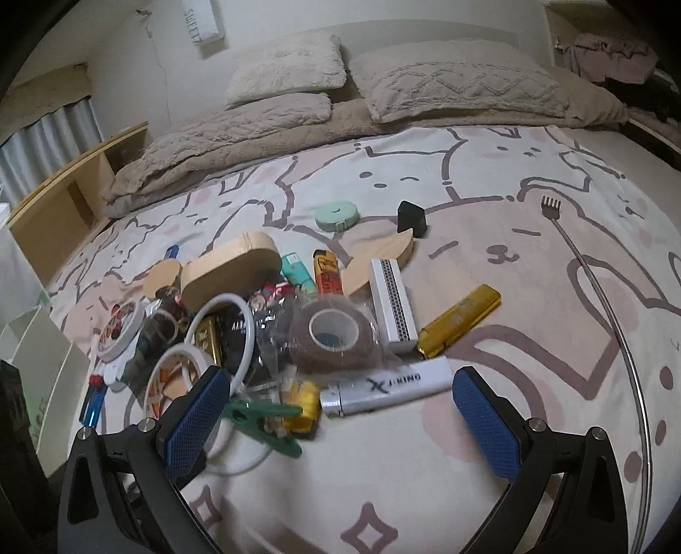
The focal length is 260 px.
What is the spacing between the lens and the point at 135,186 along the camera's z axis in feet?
1.915

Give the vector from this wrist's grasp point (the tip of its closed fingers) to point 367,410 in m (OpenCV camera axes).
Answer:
(0.012, 0.030, 0.010)

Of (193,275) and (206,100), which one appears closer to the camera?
(193,275)

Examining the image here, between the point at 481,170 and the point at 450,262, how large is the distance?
0.706 ft

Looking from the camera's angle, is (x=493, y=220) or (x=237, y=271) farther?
(x=493, y=220)

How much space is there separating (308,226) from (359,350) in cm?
19.3

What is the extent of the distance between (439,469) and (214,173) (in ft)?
2.528

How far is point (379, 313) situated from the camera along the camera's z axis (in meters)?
0.172

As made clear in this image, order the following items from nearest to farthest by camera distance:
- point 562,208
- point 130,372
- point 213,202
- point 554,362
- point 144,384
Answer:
1. point 554,362
2. point 130,372
3. point 144,384
4. point 562,208
5. point 213,202

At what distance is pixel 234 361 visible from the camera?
0.176 meters

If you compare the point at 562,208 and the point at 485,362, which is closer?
the point at 485,362

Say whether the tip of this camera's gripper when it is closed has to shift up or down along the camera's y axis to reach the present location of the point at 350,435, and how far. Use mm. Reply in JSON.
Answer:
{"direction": "down", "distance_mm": 43}

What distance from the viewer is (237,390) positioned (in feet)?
0.475

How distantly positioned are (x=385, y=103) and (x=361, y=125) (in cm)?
8.7

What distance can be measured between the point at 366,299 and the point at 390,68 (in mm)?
733

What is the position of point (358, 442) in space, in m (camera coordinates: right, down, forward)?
(0.008, 0.081, 0.128)

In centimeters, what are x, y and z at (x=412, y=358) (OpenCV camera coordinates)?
(4.3, 4.1, 15.8)

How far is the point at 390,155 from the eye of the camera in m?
0.403

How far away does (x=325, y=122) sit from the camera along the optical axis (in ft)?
1.831

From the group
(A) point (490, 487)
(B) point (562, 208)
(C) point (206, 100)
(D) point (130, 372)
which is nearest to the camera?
(A) point (490, 487)

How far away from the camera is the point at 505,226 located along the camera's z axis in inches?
8.93

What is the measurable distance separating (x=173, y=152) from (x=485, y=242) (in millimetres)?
801

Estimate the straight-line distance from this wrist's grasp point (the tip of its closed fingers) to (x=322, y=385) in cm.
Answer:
3.1

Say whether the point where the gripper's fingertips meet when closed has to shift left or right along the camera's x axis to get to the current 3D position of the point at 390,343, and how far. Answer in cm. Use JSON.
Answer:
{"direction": "right", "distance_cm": 2.7}

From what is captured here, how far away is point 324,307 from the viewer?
0.520 ft

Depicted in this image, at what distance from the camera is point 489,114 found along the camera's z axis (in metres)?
0.495

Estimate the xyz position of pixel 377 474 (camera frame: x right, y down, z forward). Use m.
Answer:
(0.018, 0.094, 0.112)
